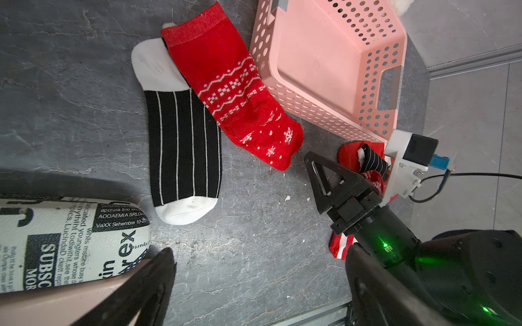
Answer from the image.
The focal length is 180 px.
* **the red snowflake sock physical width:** 6.9 centimeters
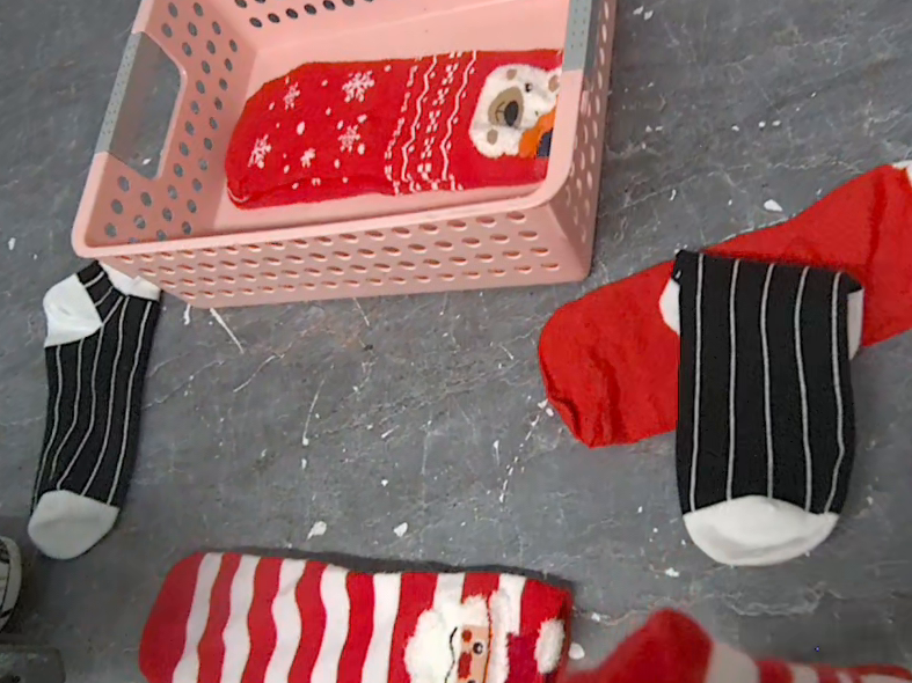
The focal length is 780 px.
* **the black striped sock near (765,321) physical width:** 7.6 centimeters
